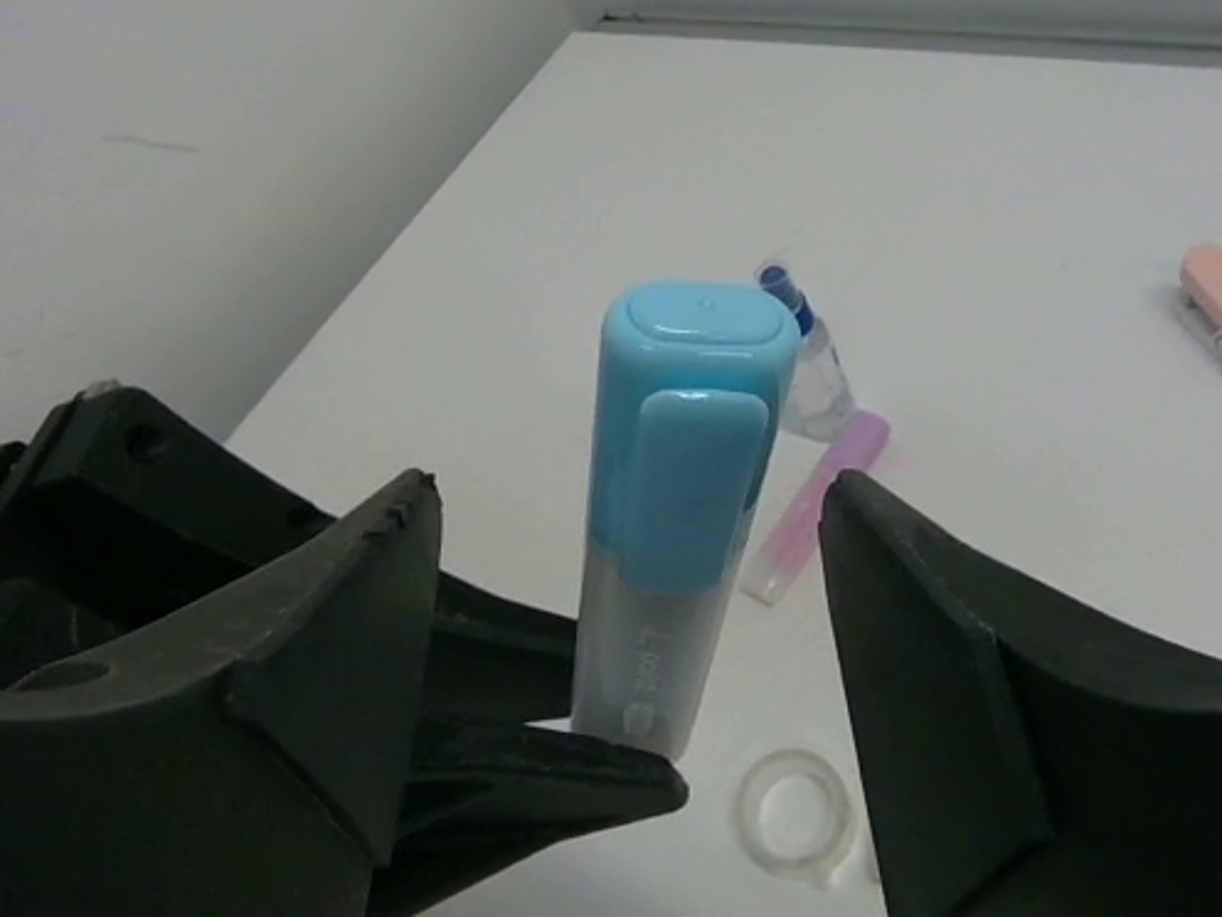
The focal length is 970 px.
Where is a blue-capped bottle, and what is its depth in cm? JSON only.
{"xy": [693, 353], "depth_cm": 11.0}
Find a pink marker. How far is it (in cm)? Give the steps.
Pixel: (787, 550)
Edge pixels: (754, 598), (875, 418)
Size in pixels = √((875 - 754)² + (598 - 418)²) = 217 px
Physical size ≈ 12.0 cm
Depth = focal length · physical size / size in pixels = 970 · 12.0 / 217 = 53.6 cm
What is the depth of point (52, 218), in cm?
70.2
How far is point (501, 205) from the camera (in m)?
0.806
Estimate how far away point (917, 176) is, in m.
0.652
